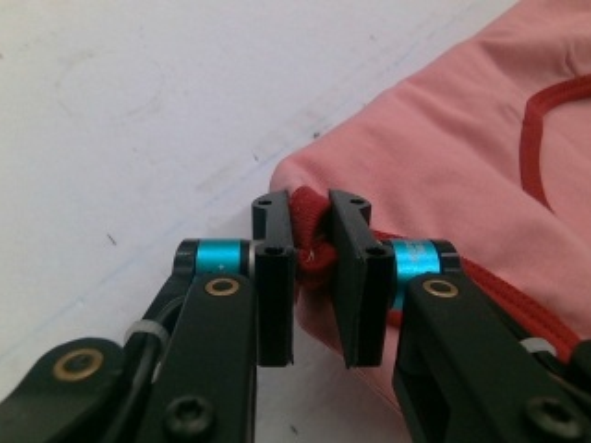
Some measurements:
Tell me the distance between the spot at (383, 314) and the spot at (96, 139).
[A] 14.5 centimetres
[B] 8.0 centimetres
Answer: A
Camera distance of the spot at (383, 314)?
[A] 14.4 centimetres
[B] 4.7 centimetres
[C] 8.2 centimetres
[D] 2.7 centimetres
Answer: C
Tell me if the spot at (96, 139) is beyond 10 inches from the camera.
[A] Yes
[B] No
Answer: B
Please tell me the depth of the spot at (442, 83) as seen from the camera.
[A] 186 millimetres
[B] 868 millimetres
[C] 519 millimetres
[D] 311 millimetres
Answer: A
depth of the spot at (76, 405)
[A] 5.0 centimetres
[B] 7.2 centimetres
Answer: A
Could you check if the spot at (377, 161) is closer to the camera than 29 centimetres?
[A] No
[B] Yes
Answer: B
